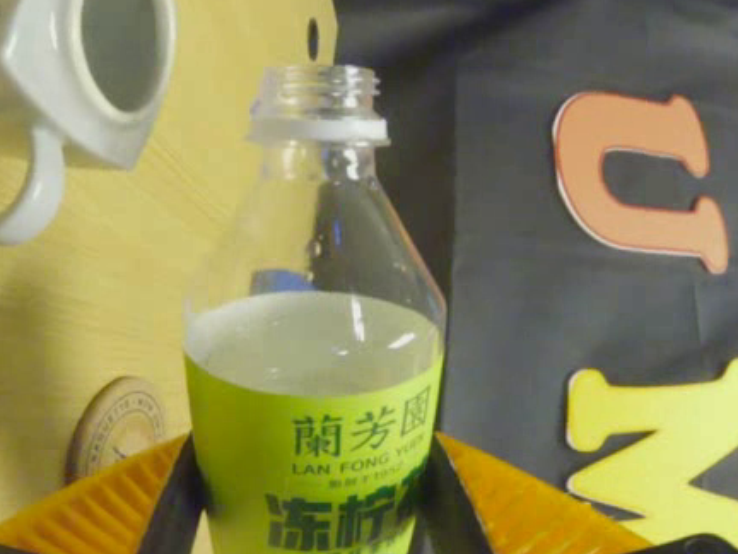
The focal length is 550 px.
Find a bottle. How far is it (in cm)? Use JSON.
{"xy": [313, 312], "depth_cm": 10.5}
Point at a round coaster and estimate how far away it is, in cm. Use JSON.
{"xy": [123, 418], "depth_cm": 27.2}
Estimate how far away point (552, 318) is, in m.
0.64
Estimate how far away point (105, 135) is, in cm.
14.4
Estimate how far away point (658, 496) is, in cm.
50.0
